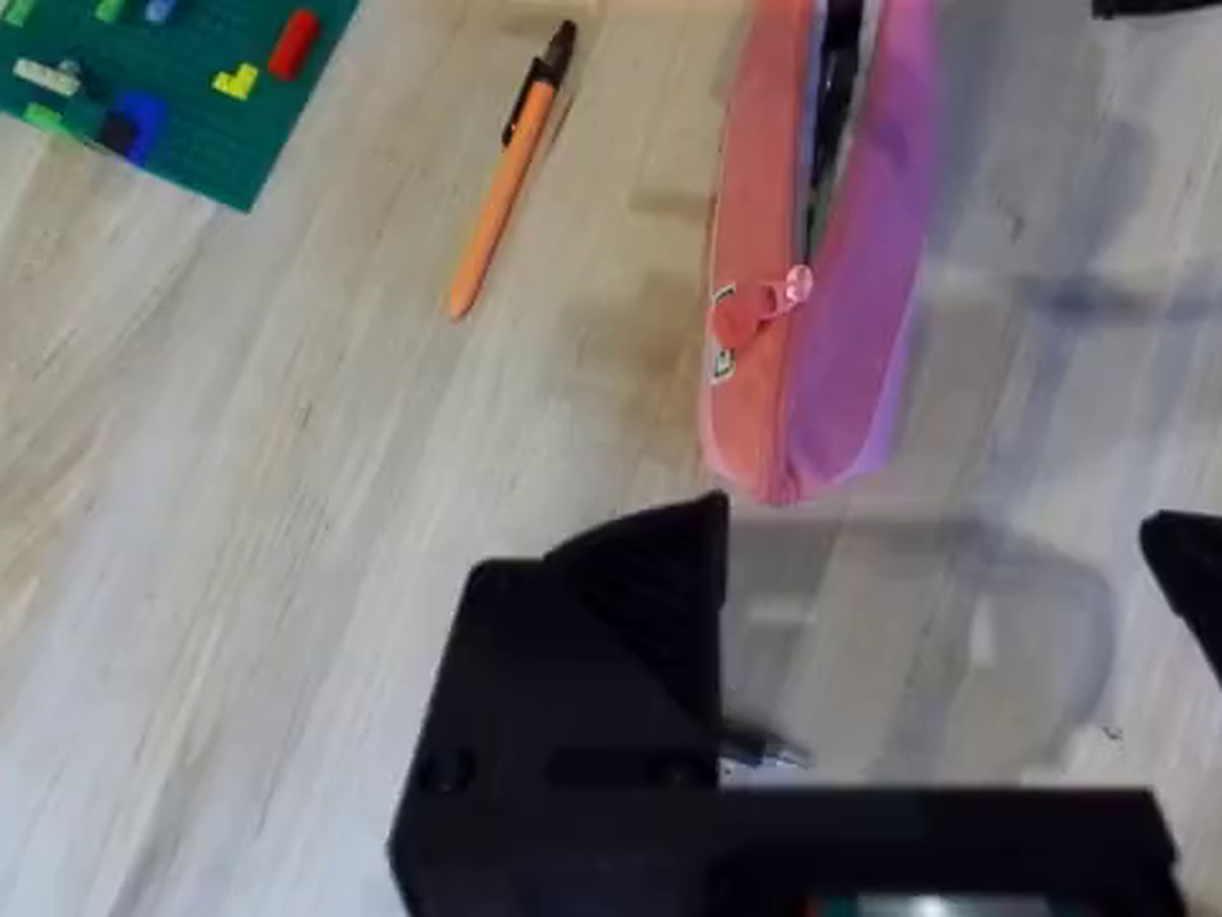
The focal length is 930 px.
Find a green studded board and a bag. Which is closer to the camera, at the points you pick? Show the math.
Green studded board: pixel (133, 59), depth ≈ 43.7 cm
Bag: pixel (823, 199), depth ≈ 31.6 cm
Comparison: 31.6 < 43.7
Closer: bag
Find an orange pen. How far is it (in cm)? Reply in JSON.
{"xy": [523, 128], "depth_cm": 41.8}
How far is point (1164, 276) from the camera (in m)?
0.401
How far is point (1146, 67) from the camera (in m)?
0.416
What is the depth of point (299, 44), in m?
0.429
